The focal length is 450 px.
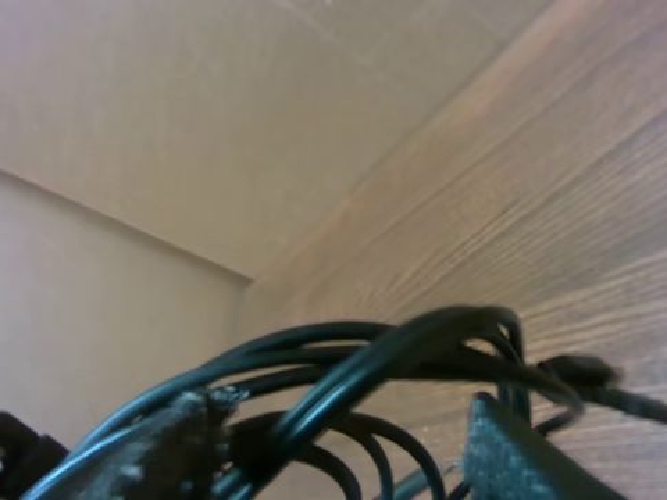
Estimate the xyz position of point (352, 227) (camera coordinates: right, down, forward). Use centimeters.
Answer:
(3.3, -3.9, 77.4)

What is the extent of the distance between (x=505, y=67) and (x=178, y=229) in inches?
29.71

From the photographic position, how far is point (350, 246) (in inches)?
29.31

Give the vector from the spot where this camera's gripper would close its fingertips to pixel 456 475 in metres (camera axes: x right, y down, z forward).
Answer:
(0.105, 0.163, 0.294)

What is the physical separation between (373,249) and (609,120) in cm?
36.2

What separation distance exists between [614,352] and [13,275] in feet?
3.469

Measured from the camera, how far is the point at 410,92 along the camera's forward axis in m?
0.662

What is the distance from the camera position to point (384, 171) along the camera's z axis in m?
0.750

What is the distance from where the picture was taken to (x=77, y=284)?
3.257ft

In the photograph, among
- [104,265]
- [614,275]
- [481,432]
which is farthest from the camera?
[104,265]

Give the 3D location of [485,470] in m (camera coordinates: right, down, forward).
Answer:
(0.028, 0.041, 0.082)

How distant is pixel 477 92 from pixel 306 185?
14.37 inches

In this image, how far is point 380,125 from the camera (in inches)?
28.29

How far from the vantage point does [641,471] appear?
0.271 meters

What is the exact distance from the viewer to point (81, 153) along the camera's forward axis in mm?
869

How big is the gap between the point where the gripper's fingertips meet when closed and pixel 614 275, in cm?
31.8

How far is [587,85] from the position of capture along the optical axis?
430 mm

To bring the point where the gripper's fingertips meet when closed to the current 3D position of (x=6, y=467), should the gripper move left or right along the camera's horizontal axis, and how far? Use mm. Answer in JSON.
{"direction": "left", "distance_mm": 125}

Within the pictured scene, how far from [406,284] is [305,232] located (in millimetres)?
435

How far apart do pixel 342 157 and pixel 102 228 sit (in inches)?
25.08

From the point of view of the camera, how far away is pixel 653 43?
1.249 feet

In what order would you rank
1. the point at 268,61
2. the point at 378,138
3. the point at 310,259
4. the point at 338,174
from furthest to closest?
the point at 310,259 > the point at 338,174 > the point at 378,138 > the point at 268,61

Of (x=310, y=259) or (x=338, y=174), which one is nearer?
(x=338, y=174)

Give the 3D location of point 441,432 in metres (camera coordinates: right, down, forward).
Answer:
(0.102, 0.173, 0.423)

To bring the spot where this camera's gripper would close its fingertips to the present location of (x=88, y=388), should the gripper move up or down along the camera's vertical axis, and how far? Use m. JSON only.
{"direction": "down", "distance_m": 0.244}

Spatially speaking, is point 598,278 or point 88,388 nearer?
point 598,278
